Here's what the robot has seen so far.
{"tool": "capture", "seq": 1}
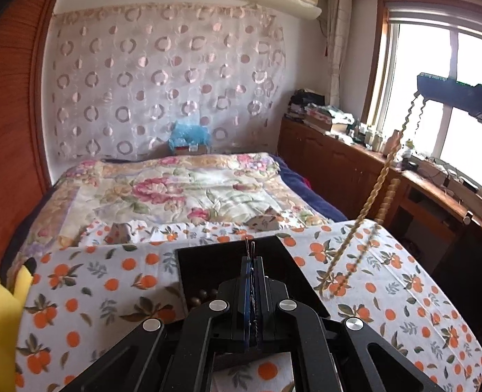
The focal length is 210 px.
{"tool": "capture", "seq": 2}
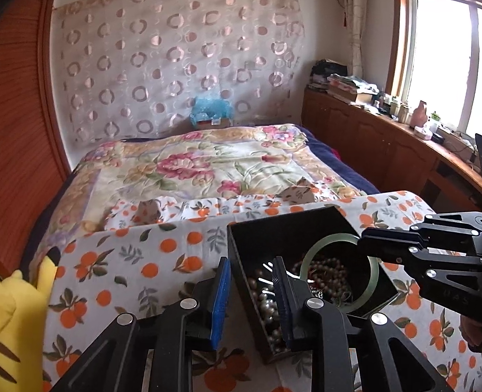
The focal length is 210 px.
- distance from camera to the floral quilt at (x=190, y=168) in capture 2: 96 centimeters
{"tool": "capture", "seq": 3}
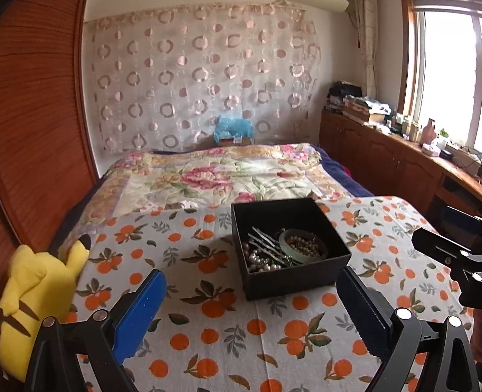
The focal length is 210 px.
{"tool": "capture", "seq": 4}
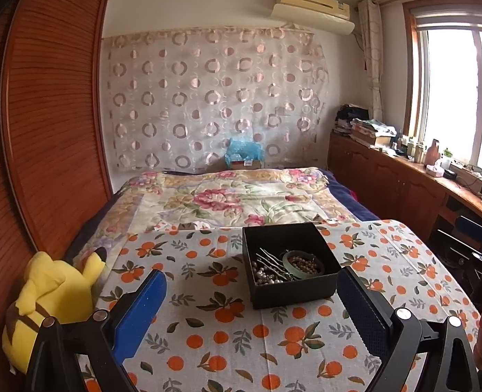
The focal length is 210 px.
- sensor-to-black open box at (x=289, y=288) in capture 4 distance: 25 centimeters
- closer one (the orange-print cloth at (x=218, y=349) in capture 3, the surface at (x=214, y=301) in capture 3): the orange-print cloth at (x=218, y=349) in capture 3
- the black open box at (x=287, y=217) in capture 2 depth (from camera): 21 centimeters
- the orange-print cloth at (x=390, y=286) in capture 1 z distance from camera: 26 centimeters
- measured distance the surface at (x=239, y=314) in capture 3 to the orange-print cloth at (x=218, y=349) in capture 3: 5 centimeters
